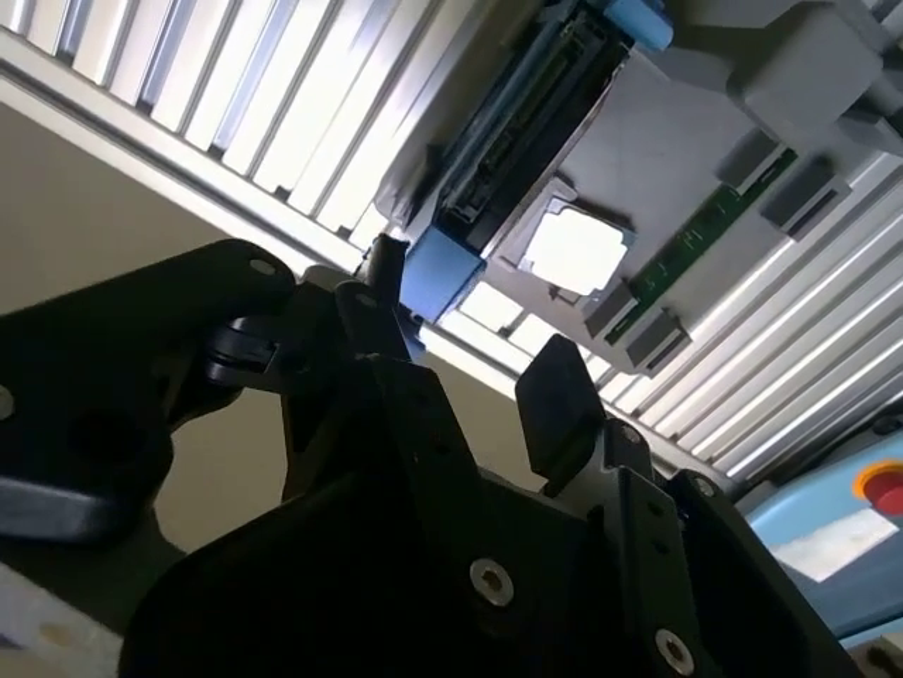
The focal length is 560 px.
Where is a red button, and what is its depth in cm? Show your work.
Position in the image: (882, 490)
Endpoints: (883, 472), (883, 513)
Size in pixels = 513 − 472 = 41 px
Real size ≈ 2.6 cm
Depth = focal length × real size ÷ size in pixels = 560 × 2.6 ÷ 41 = 35.5 cm
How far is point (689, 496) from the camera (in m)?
0.11
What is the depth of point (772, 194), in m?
0.30
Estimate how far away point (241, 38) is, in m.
0.28
